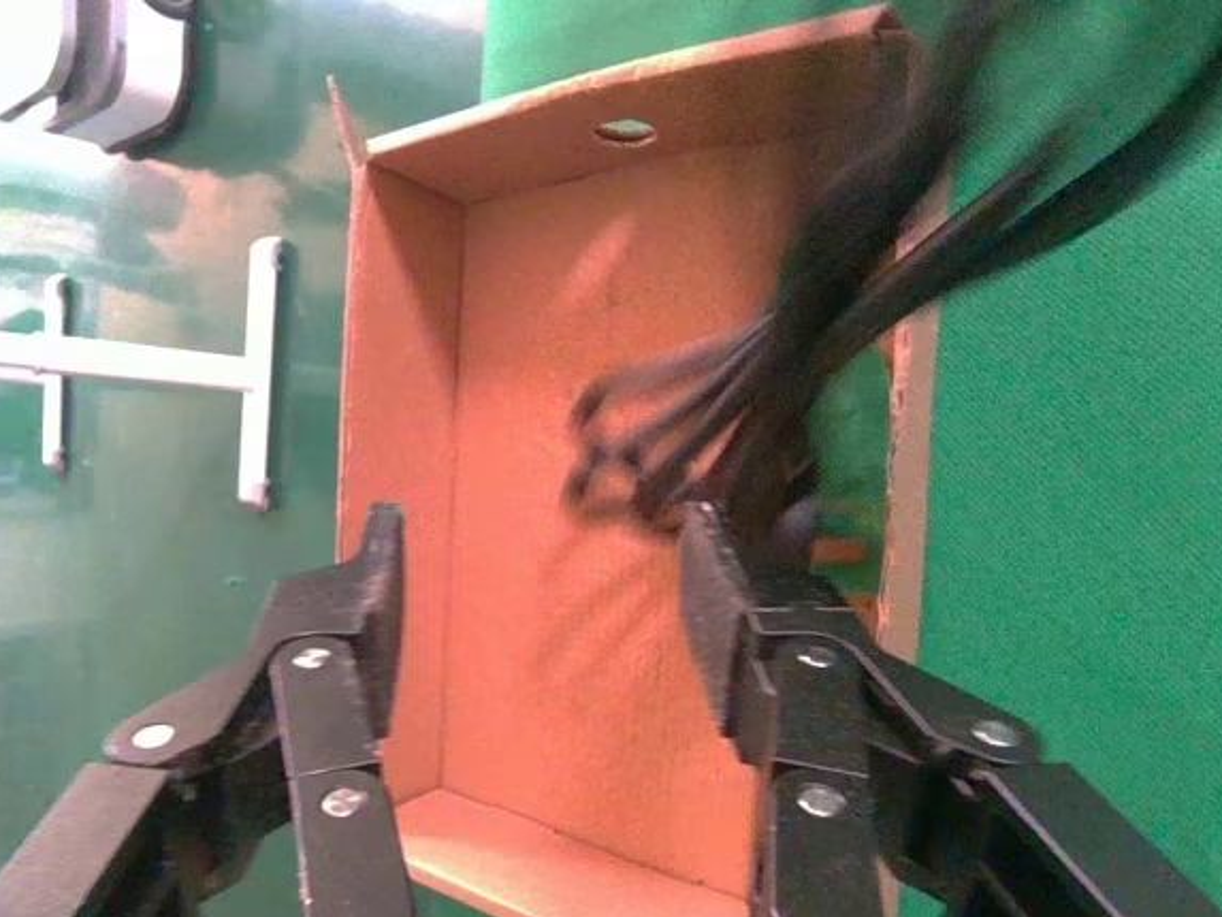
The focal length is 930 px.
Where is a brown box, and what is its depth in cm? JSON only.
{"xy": [564, 239], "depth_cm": 31.5}
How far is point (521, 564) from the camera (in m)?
0.34
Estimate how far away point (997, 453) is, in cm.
24.2
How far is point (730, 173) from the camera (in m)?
0.27
